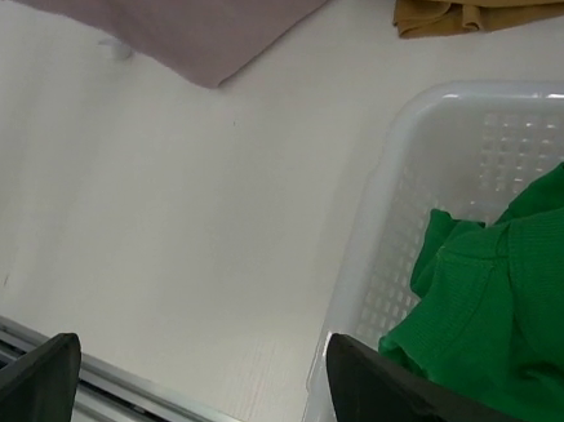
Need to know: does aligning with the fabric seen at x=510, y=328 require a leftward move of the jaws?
no

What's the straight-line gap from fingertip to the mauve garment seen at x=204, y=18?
410 mm

